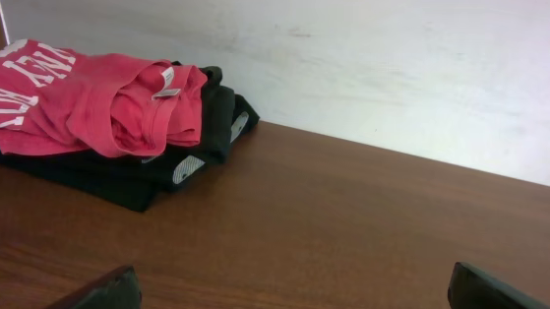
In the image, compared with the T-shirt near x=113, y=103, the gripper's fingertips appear lower.
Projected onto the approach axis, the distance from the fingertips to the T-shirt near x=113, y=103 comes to 0.254m.
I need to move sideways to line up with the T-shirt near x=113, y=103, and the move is 0.191m left.
